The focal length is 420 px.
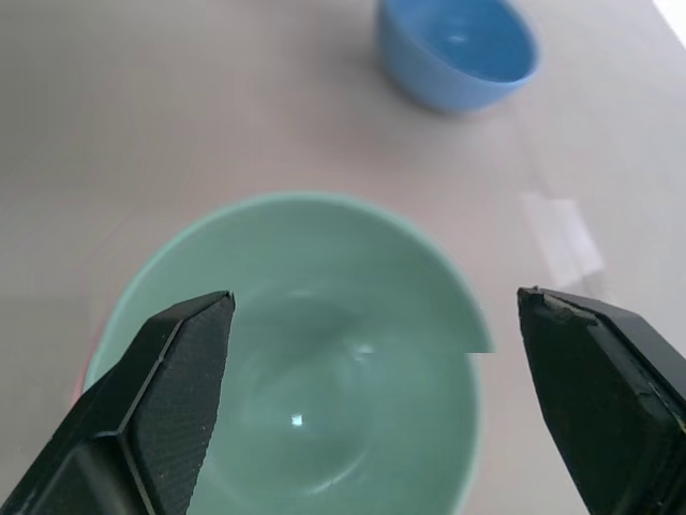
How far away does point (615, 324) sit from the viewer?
0.235ft

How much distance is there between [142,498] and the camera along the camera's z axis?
62 millimetres

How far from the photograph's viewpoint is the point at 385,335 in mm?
176

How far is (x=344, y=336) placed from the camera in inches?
7.04

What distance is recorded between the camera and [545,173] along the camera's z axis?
373 mm

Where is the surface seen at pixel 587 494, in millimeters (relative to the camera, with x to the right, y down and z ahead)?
(45, 43, 75)

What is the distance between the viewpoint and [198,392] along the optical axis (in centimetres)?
7.8

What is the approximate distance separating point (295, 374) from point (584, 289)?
0.854ft

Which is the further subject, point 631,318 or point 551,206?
point 551,206

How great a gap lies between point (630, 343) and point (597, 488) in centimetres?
2.6

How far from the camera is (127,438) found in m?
0.06

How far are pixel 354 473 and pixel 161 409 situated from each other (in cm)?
12.1

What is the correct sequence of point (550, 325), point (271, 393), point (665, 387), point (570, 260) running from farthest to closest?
1. point (570, 260)
2. point (271, 393)
3. point (550, 325)
4. point (665, 387)

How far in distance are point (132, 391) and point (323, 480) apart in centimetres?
12.3

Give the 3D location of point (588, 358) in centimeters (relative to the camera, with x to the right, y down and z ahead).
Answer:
(4.3, 1.7, 7.1)

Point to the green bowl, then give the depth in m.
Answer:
(310, 376), 0.175 m

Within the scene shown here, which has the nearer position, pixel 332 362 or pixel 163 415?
pixel 163 415

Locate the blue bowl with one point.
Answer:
(456, 48)

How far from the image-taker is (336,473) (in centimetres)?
16.4
